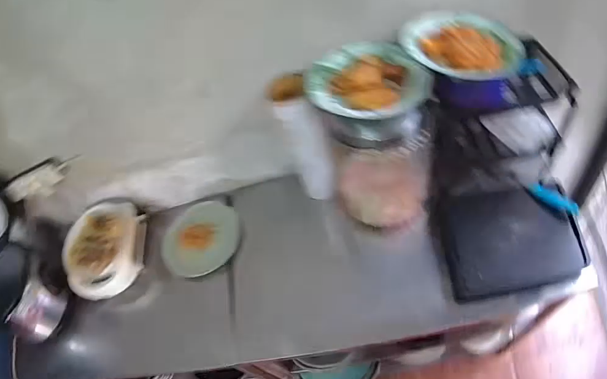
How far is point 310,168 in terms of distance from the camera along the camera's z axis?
821mm

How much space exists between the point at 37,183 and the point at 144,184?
0.291 metres

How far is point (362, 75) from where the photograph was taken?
63.1cm

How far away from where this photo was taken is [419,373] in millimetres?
1276

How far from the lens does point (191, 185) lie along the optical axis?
38.59 inches

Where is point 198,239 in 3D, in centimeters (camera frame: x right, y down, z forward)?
(-25.4, 12.1, 88.9)

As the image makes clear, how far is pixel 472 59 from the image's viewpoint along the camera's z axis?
564 millimetres

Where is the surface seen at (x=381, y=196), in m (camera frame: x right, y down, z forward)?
(0.157, 0.012, 0.750)

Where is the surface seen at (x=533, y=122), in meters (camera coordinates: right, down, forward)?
(0.505, -0.158, 0.705)

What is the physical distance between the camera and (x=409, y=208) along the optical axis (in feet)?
2.580

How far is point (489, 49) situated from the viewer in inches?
22.27

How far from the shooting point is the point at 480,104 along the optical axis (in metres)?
0.675

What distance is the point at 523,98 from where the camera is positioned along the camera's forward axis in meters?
0.691
